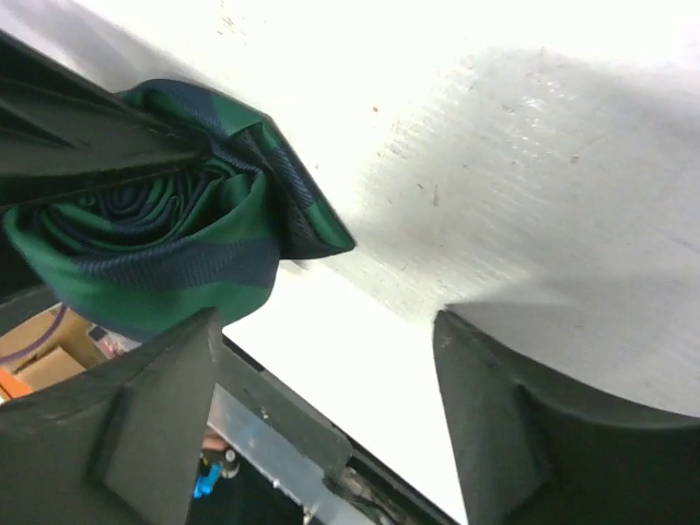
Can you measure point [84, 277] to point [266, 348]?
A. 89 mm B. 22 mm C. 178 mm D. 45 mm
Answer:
C.
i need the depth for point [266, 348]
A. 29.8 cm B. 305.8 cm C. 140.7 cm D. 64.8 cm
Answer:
A.
